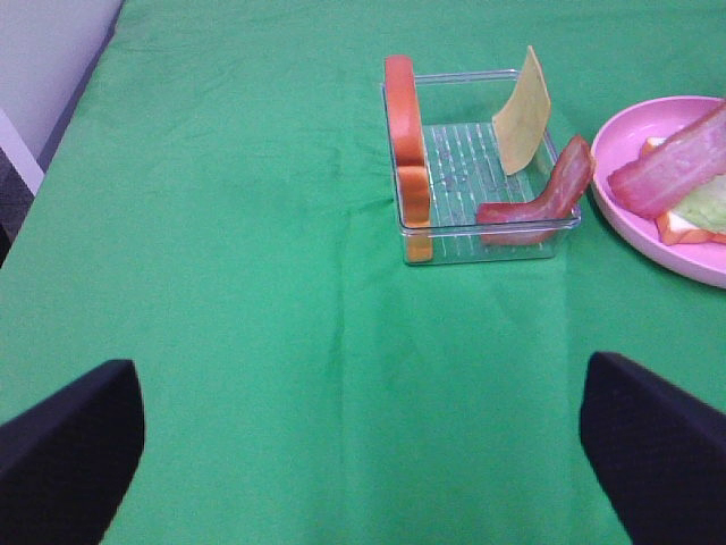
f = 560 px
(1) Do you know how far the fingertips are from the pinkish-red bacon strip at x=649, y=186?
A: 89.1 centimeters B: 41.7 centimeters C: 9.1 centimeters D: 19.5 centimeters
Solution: B: 41.7 centimeters
